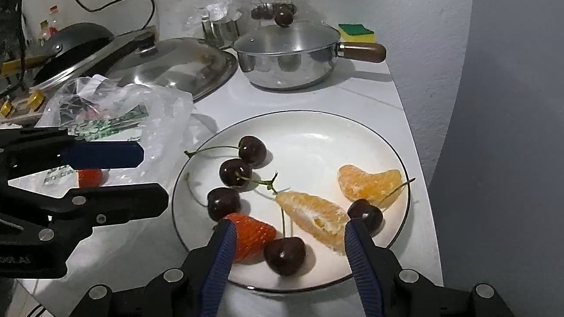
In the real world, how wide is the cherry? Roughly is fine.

3 cm.

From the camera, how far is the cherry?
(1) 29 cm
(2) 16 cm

2

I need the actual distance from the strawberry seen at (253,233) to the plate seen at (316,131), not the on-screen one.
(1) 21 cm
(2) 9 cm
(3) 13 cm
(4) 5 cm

3

